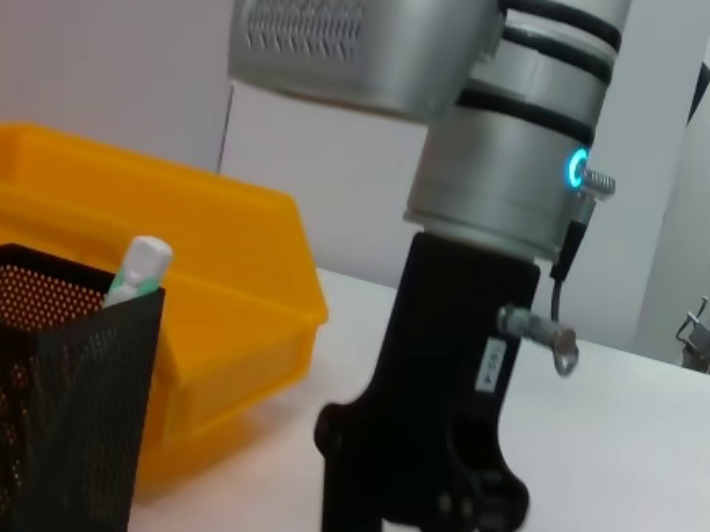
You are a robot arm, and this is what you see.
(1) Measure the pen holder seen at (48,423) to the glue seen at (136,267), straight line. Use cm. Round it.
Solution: 6 cm
